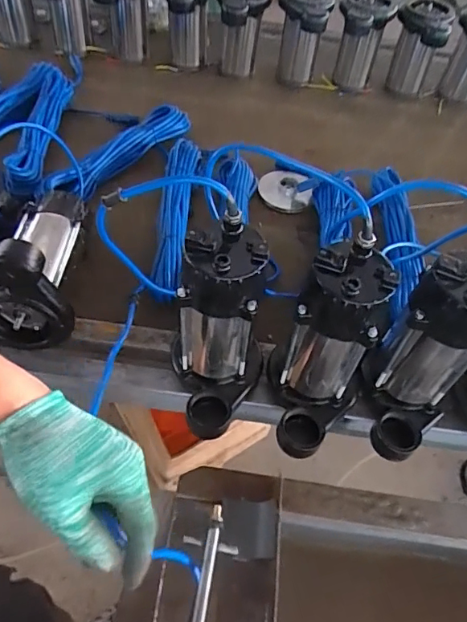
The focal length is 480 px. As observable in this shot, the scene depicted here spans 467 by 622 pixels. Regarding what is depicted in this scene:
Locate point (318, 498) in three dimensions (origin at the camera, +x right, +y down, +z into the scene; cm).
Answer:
(10.2, 22.5, 58.5)

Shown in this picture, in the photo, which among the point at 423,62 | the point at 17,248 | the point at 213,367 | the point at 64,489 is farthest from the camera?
the point at 423,62

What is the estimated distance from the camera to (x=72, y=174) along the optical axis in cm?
83.0

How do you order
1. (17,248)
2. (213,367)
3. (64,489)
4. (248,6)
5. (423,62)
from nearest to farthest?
1. (64,489)
2. (17,248)
3. (213,367)
4. (248,6)
5. (423,62)

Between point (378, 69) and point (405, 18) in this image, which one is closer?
point (405, 18)

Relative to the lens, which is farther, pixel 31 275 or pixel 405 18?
pixel 405 18

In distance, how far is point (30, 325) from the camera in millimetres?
655

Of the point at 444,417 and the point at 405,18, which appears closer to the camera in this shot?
the point at 444,417

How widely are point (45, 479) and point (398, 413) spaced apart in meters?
0.441

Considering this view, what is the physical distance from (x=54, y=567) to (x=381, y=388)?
1033mm

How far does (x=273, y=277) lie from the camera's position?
2.521 feet

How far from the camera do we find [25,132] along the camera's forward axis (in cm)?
81.1

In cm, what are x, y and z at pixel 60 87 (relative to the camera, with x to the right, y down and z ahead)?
(-35.6, -46.1, 98.3)

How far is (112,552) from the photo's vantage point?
13.95 inches

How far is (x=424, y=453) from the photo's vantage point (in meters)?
1.471

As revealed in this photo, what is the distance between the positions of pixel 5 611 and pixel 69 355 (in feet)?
0.991

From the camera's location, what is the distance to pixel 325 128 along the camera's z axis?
105.8cm

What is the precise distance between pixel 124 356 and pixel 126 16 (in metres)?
0.904

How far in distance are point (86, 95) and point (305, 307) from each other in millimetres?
939

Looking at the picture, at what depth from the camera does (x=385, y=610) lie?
71.3 centimetres

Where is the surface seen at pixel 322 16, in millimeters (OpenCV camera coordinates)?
(192, -637, 1029)

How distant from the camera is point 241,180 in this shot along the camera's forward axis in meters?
0.865

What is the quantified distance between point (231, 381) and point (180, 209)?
1.001 feet
